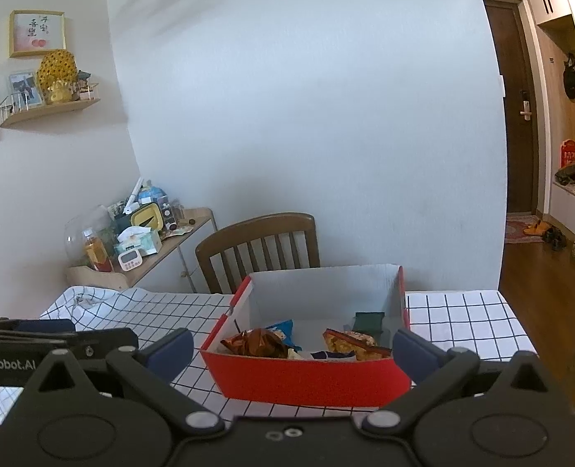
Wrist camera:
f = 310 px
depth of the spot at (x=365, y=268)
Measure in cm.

51.6 centimetres

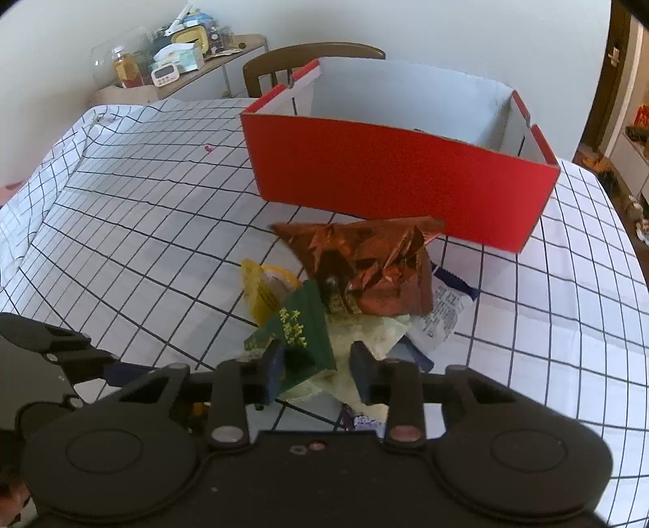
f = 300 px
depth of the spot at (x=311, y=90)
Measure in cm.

35.3 centimetres

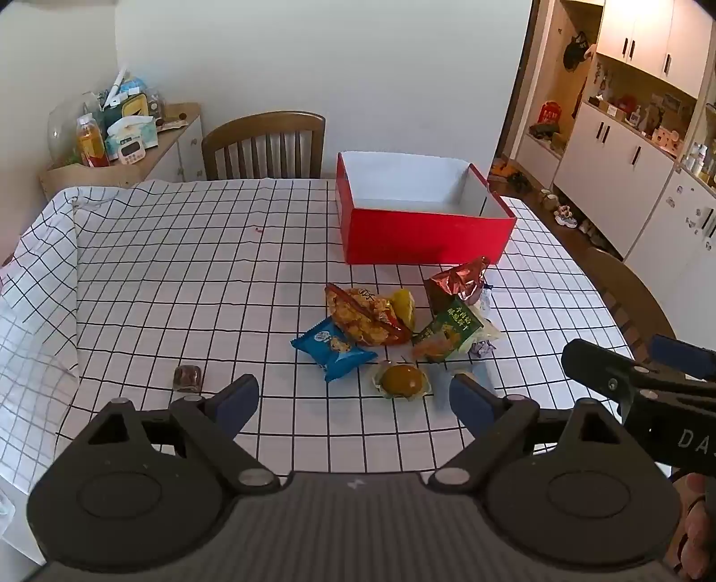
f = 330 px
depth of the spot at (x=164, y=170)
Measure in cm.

80.5 centimetres

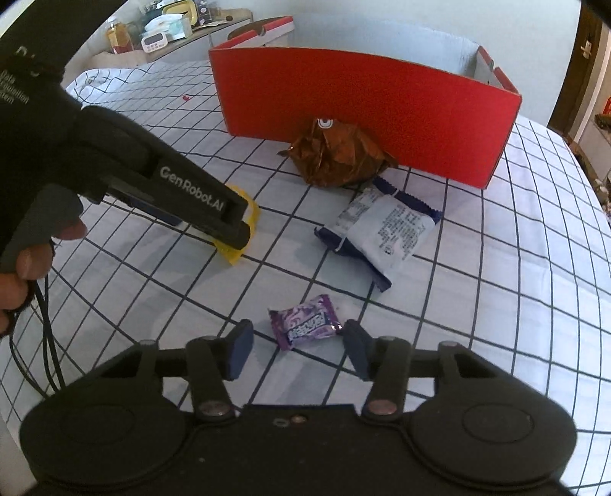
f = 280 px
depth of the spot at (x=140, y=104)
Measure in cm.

41.2 centimetres

